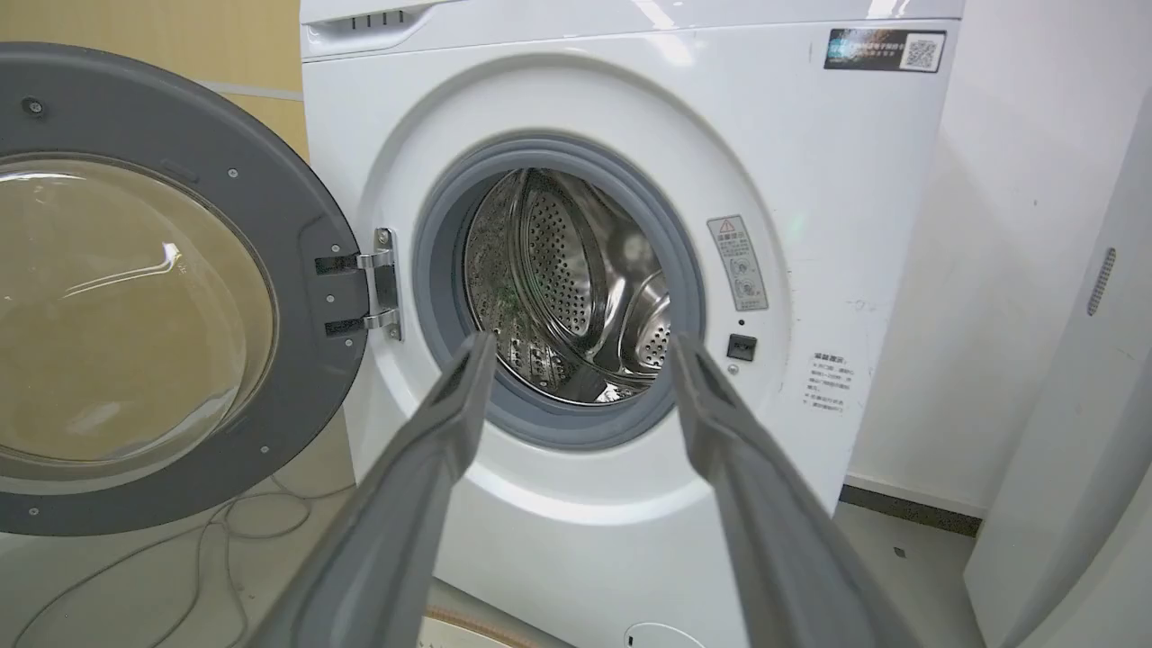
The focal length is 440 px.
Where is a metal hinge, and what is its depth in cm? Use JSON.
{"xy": [378, 264], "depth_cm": 51.1}
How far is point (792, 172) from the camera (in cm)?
31.3
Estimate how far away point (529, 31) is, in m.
0.375
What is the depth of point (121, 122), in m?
0.350
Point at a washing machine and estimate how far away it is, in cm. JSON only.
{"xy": [614, 174], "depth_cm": 38.2}
